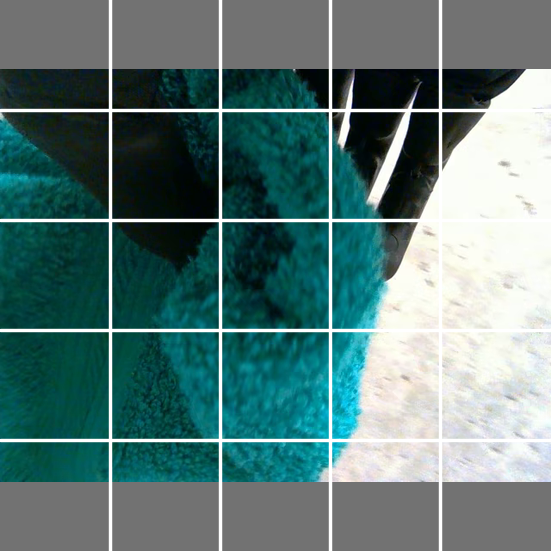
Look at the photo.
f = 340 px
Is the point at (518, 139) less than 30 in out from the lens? yes
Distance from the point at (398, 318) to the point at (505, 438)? roughly 8.2 in
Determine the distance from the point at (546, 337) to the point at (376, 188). roughly 12.7 in
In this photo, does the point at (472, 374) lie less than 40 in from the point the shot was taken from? yes
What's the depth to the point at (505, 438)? roughly 17.6 in
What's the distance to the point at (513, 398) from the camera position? roughly 18.1 in
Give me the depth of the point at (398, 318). roughly 18.8 in
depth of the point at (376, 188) roughly 20.6 in
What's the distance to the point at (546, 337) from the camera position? roughly 18.8 in
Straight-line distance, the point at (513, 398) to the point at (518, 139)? roughly 15.9 in
